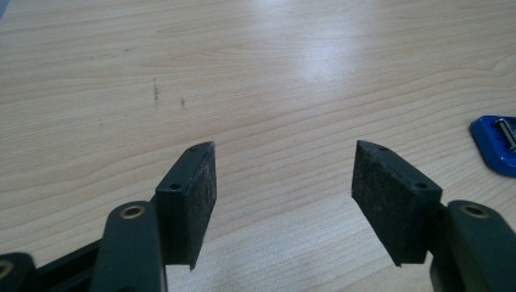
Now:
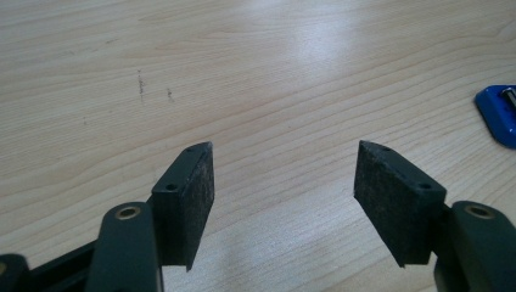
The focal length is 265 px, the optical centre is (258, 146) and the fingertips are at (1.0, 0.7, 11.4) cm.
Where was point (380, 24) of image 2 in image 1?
[384, 51]
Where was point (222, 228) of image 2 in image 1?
[226, 232]
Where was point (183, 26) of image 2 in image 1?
[198, 39]
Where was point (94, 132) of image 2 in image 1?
[109, 133]
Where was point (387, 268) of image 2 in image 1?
[382, 280]
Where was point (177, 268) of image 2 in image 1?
[180, 267]
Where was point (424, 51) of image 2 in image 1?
[424, 79]
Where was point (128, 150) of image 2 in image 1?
[141, 153]
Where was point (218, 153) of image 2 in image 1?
[226, 162]
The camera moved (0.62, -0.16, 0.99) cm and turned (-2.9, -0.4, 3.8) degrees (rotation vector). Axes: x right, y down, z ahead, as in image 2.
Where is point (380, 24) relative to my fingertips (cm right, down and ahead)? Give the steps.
In image 1: (384, 51)
Lens distortion: small
Corrected for the turn = (384, 51) rotated by (2.9, 0.4, -3.8) degrees = (382, 27)
Shift in y = 27 − 24 = 3 px, too small to triangulate
Estimated depth ≈ 25.0 cm
Right of the camera = (x − centre x) × depth ÷ focal length = (380 − 258) × 25.0 ÷ 265 = 11.5 cm
Down from the camera = (y − centre y) × depth ÷ focal length = (24 − 146) × 25.0 ÷ 265 = -11.5 cm
From the fingertips = (right, down, depth) − fingertips = (11.5, -11.5, 25.0) − (1.0, 0.7, 11.4) = (10.5, -12.2, 13.6) cm
Would the fingertips close on that exact spot? no
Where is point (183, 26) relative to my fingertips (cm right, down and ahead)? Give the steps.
In image 1: (198, 39)
Lens distortion: small
Corrected for the turn = (198, 39) rotated by (2.9, 0.4, -3.8) degrees = (191, 28)
Shift in x = 191 − 183 = 8 px, too small to triangulate
Estimated depth ≈ 25.8 cm
Right of the camera ≈ -7.4 cm
Down from the camera ≈ -11.8 cm
From the fingertips = (right, down, depth) − fingertips = (-7.4, -11.8, 25.8) − (1.0, 0.7, 11.4) = (-8.4, -12.5, 14.4) cm
Would the fingertips close on that exact spot? no
